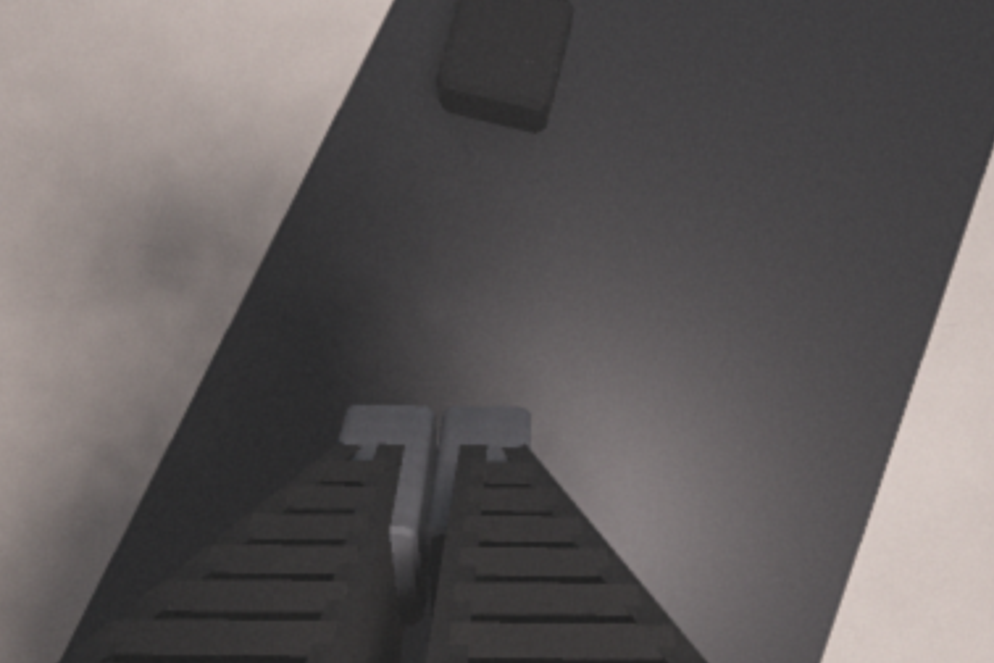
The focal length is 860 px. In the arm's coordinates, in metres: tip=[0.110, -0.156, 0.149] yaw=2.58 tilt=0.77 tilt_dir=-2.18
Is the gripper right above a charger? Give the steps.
Charger: at (506, 51)
Where the gripper would land if lowered straight down: (471, 453)
Gap right in the picture ≈ 0.009 m
Gap up in the picture ≈ 0.132 m
Picture right, in the arm's axes = (cos(yaw), sin(yaw)) = (cos(2.58), sin(2.58)) = (-0.846, 0.533)
Picture up, in the arm's axes = (-sin(yaw), cos(yaw)) = (-0.533, -0.846)
Move = gap right · picture right + gap up · picture up = 0.009 · (-0.846, 0.533) + 0.132 · (-0.533, -0.846) = (-0.078, -0.107) m
New position = tip + move = (0.110, -0.156) + (-0.078, -0.107) = (0.032, -0.263) m
Distance to move = √((-0.078)² + (-0.107)²) = 0.132 m
Lined up (within 0.02 m)? 0.132 ≥ 0.02, so no
